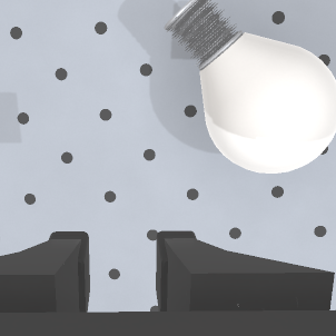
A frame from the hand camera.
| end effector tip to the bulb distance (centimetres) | 10.3 |
